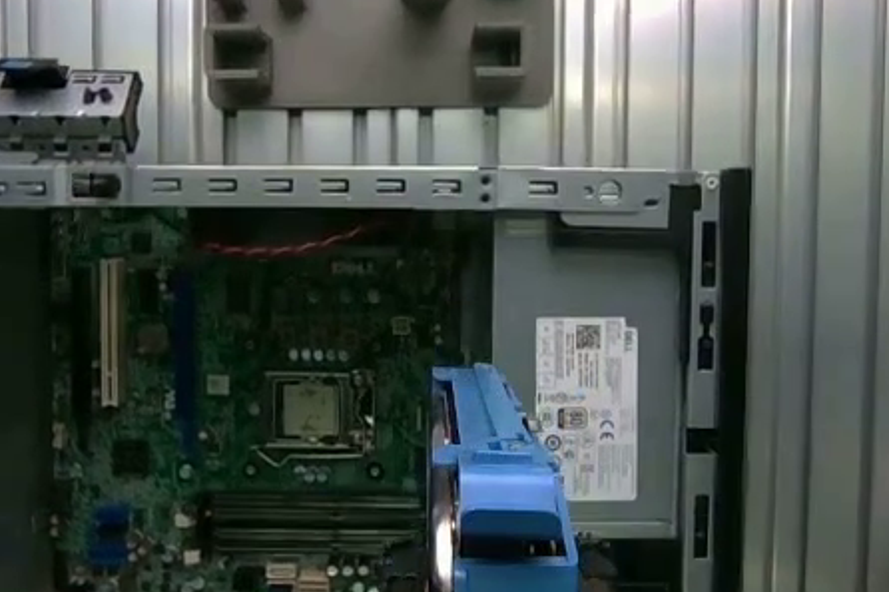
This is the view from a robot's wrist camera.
Question: If you cut the photo in half but wanted to keep the part of the motherboard at (240,363), which half would you throw away, left or right?
Answer: right

Question: If a hand at the photo's centre reaches for the motherboard at (240,363), does it go right or left?
Answer: left

